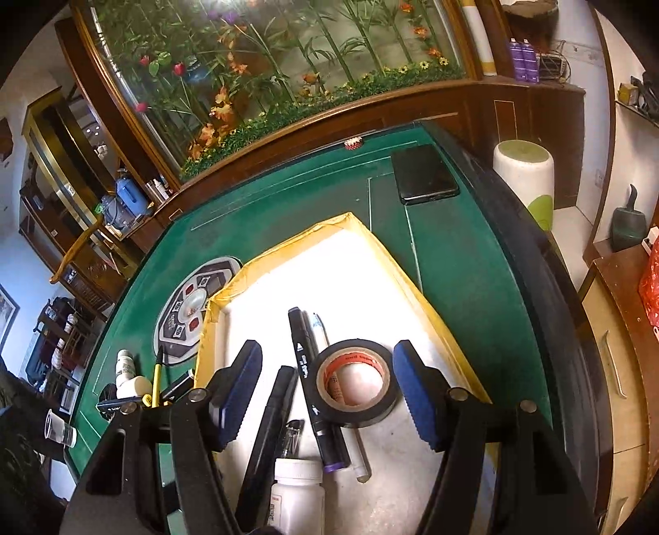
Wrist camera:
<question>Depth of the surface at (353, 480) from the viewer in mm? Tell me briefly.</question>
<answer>Maybe 120mm.</answer>
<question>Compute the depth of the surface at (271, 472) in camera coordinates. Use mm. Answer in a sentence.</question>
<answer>It's about 131mm away.</answer>
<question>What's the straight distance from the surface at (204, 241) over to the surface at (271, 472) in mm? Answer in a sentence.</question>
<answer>I'd say 452mm.</answer>
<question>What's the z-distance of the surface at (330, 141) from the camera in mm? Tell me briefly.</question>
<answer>Somewhere near 1073mm.</answer>
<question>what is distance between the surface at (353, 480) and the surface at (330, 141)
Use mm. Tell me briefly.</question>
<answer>About 1223mm apart.</answer>
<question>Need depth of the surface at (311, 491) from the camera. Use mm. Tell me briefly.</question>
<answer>Somewhere near 105mm.</answer>
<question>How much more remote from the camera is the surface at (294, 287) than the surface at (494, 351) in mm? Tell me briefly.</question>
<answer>Around 102mm deeper.</answer>
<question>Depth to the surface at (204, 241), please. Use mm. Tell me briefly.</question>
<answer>Estimated at 471mm.</answer>
